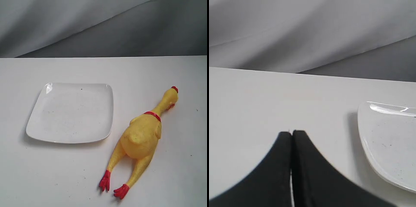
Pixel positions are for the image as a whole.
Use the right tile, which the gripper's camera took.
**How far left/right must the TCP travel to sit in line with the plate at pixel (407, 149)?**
19 cm to the right

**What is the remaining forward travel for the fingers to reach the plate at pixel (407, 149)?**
24 cm

